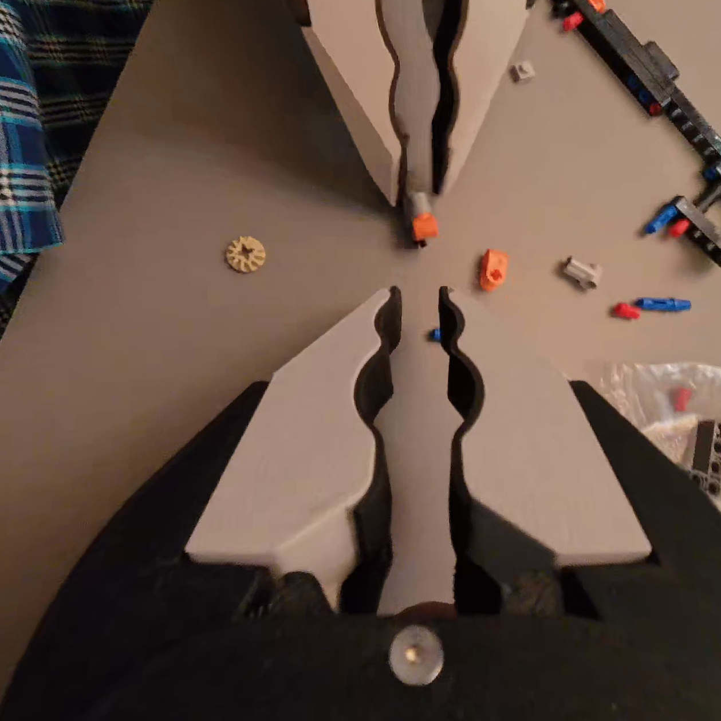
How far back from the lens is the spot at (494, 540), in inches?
2.7 in.

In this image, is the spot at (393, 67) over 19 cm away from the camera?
Nope.

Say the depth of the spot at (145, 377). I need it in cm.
15.9 cm.

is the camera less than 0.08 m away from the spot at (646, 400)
Nope.

